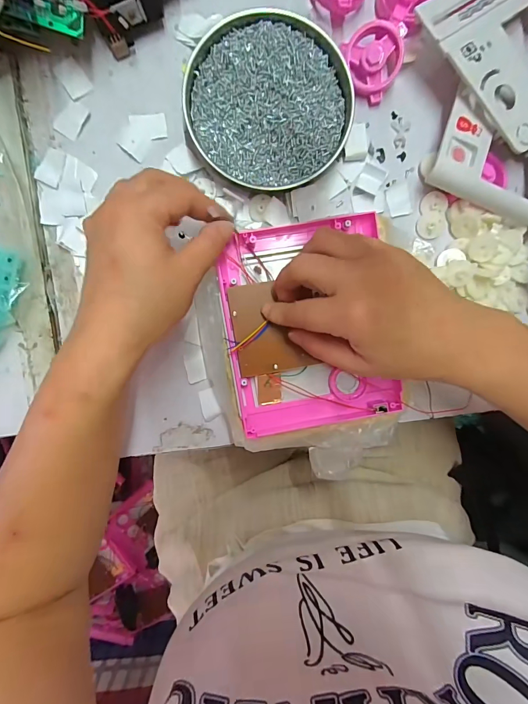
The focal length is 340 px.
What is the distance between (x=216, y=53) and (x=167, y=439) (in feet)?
1.079

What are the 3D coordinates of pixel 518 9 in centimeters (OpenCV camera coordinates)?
(21.6, -29.1, 29.1)

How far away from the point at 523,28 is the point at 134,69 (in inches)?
13.70

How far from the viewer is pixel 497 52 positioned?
284mm

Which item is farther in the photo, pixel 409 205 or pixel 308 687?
pixel 409 205

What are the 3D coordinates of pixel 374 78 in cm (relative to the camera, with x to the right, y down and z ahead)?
(9.5, -23.5, 29.5)

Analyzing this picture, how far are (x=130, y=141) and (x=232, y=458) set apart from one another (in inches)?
13.16

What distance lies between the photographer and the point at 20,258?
28.5 cm

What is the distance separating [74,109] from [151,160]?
74mm

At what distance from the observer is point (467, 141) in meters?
0.289

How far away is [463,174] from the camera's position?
0.289 m

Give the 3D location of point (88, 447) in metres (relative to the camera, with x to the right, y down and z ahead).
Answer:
(-0.111, 0.060, 0.217)

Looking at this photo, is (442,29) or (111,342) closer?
(111,342)

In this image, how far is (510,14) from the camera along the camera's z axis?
0.287 m

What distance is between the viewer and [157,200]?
0.205 meters

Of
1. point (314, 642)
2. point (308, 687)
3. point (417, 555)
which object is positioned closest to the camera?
point (308, 687)

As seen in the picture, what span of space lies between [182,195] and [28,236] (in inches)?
6.41

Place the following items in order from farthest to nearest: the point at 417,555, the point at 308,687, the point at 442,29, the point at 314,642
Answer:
the point at 442,29 > the point at 417,555 > the point at 314,642 > the point at 308,687

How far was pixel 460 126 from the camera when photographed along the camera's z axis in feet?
0.946

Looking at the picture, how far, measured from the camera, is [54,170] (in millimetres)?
292

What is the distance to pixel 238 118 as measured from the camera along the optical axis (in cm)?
29.1

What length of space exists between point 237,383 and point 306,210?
0.539 feet
